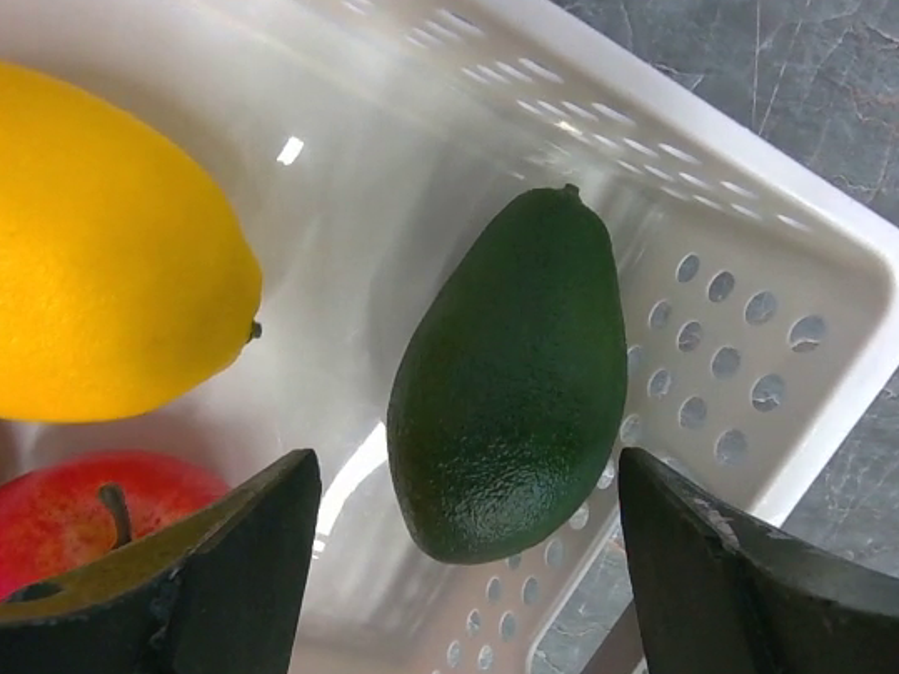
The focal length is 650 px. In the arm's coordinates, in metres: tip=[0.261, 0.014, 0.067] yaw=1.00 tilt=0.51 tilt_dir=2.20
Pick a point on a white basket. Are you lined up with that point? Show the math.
White basket: at (799, 259)
Spot straight below the gripper: (465, 458)
Error right in the image: about 0.073 m
Error up in the image: about 0.043 m
Image right, in the arm's axes = (cos(yaw), sin(yaw)) = (cos(1.00), sin(1.00)) = (0.540, 0.841)
Image up, in the arm's axes = (-sin(yaw), cos(yaw)) = (-0.841, 0.540)
Move = error right * image right + error up * image up = 0.073 * (0.540, 0.841) + 0.043 * (-0.841, 0.540) = (0.003, 0.085) m
Target = tip + move = (0.261, 0.014) + (0.003, 0.085) = (0.264, 0.099) m
Distance to move = sqrt(0.003^2 + 0.085^2) = 0.085 m
Lined up (within 0.02 m)? 0.085 >= 0.02, so no
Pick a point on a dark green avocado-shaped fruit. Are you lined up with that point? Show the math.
Dark green avocado-shaped fruit: at (507, 384)
Spot straight below the gripper: (465, 458)
Error right in the image: about 0.009 m
Error up in the image: about 0.017 m
Image right, in the arm's axes = (cos(yaw), sin(yaw)) = (cos(1.00), sin(1.00)) = (0.540, 0.841)
Image up, in the arm's axes = (-sin(yaw), cos(yaw)) = (-0.841, 0.540)
Move = error right * image right + error up * image up = 0.009 * (0.540, 0.841) + 0.017 * (-0.841, 0.540) = (-0.009, 0.017) m
Target = tip + move = (0.261, 0.014) + (-0.009, 0.017) = (0.252, 0.031) m
Distance to move = sqrt((-0.009)^2 + 0.017^2) = 0.019 m
Lined up (within 0.02 m)? 0.019 < 0.02, so yes
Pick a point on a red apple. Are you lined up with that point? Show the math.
Red apple: at (49, 526)
Spot straight below the gripper: (465, 458)
Error right in the image: about -0.093 m
Error up in the image: about -0.010 m
Image right, in the arm's axes = (cos(yaw), sin(yaw)) = (cos(1.00), sin(1.00)) = (0.540, 0.841)
Image up, in the arm's axes = (-sin(yaw), cos(yaw)) = (-0.841, 0.540)
Move = error right * image right + error up * image up = -0.093 * (0.540, 0.841) + (-0.010) * (-0.841, 0.540) = (-0.042, -0.084) m
Target = tip + move = (0.261, 0.014) + (-0.042, -0.084) = (0.219, -0.070) m
Distance to move = sqrt((-0.042)^2 + (-0.084)^2) = 0.094 m
Lined up (within 0.02 m)? 0.094 >= 0.02, so no
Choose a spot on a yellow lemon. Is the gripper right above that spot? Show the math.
Yellow lemon: at (74, 251)
Spot straight below the gripper: (465, 458)
Error right in the image: about -0.070 m
Error up in the image: about 0.053 m
Image right, in the arm's axes = (cos(yaw), sin(yaw)) = (cos(1.00), sin(1.00)) = (0.540, 0.841)
Image up, in the arm's axes = (-sin(yaw), cos(yaw)) = (-0.841, 0.540)
Move = error right * image right + error up * image up = -0.070 * (0.540, 0.841) + 0.053 * (-0.841, 0.540) = (-0.082, -0.030) m
Target = tip + move = (0.261, 0.014) + (-0.082, -0.030) = (0.179, -0.016) m
Distance to move = sqrt((-0.082)^2 + (-0.030)^2) = 0.087 m
Lined up (within 0.02 m)? 0.087 >= 0.02, so no
